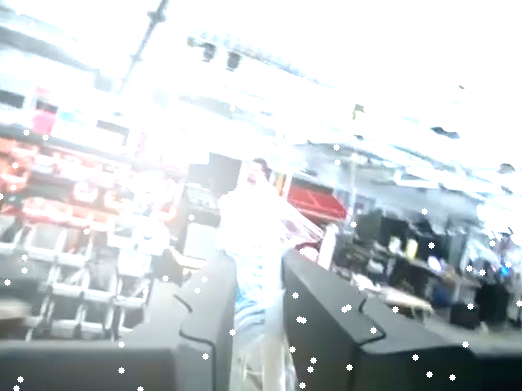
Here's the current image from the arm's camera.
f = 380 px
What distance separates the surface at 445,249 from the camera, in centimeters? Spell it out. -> five hundred twenty-one centimetres
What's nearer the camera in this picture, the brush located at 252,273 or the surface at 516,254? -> the brush located at 252,273
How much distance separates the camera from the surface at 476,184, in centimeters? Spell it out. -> five hundred thirty-six centimetres
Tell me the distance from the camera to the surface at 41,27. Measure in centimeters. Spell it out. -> three hundred sixty-six centimetres
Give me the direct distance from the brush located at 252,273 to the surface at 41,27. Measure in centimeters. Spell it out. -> four hundred fifty-five centimetres
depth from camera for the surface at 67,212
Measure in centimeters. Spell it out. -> one hundred eighty-seven centimetres
